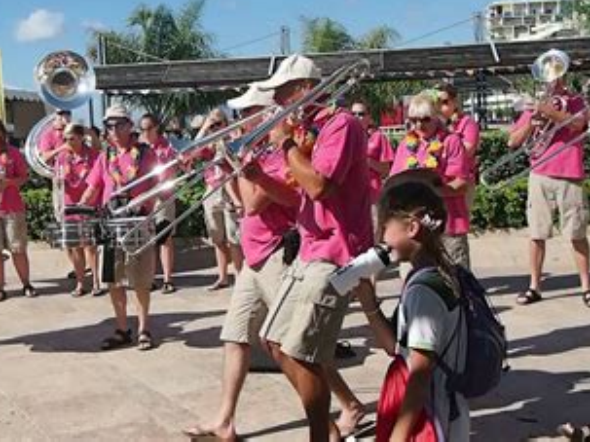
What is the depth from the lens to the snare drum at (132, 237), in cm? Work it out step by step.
Edge pixels: (106, 236), (154, 236)
Real size parallel to the image plane ≈ 31.5 cm
Size in pixels = 154 - 106 = 48 px
Focal length ≈ 920 px
Distance = focal length × real size / size in pixels = 920 × 31.5 / 48 = 603.8 cm
